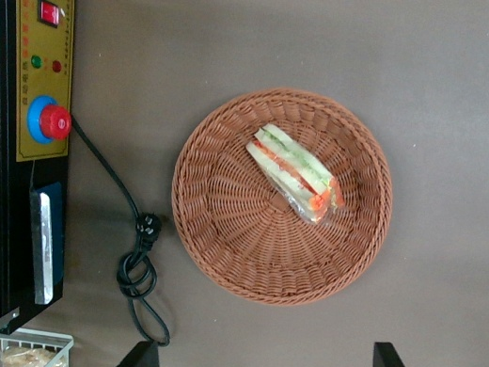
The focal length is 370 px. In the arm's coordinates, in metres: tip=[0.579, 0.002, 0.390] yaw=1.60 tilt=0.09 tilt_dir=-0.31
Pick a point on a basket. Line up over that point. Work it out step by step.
Basket: at (242, 232)
Going straight down, the gripper lands at: (292, 204)
Gap right in the image ≈ -0.077 m
Gap up in the image ≈ -0.045 m
Image right, in the arm's axes = (cos(yaw), sin(yaw)) = (cos(1.60), sin(1.60)) = (-0.029, 1.000)
Image up, in the arm's axes = (-sin(yaw), cos(yaw)) = (-1.000, -0.029)
Move = gap right * image right + gap up * image up = -0.077 * (-0.029, 1.000) + (-0.045) * (-1.000, -0.029) = (0.047, -0.076) m
New position = tip + move = (0.579, 0.002) + (0.047, -0.076) = (0.626, -0.074) m
Length of the move = sqrt(0.047^2 + (-0.076)^2) = 0.089 m
Lined up before the move (within 0.02 m)? 0.089 >= 0.02, so no
